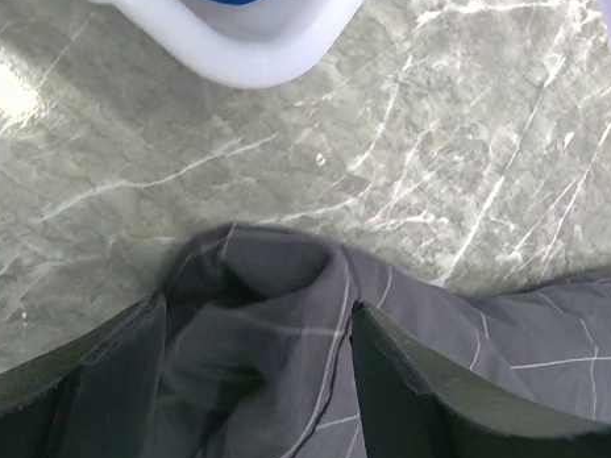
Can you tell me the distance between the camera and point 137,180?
0.251 meters

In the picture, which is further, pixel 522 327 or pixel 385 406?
pixel 522 327

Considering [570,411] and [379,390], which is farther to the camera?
[570,411]

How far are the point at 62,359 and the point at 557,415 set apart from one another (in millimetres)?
84

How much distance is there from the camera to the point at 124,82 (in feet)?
0.789

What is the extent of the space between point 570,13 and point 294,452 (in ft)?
1.292

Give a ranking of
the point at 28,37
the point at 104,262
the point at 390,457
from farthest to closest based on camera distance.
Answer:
1. the point at 104,262
2. the point at 28,37
3. the point at 390,457

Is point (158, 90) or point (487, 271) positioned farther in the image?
point (487, 271)

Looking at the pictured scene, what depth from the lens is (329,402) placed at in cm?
22.1

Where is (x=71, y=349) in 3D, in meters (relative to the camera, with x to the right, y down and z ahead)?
(-0.047, 0.024, 0.099)

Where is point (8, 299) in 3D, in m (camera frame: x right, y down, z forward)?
(-0.136, 0.032, 0.227)

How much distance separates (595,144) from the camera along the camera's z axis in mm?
470

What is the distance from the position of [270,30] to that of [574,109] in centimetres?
36.3

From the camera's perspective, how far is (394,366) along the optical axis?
0.098 m

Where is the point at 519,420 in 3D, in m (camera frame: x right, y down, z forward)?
(0.028, 0.025, 0.067)

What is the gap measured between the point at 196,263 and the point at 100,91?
9.4 centimetres

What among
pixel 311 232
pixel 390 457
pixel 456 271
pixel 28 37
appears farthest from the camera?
pixel 456 271

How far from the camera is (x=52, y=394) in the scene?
77 millimetres

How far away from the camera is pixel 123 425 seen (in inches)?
4.27

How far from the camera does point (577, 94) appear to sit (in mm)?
442

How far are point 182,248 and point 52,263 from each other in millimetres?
65

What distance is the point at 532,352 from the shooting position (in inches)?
12.83

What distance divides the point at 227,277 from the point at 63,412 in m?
0.175
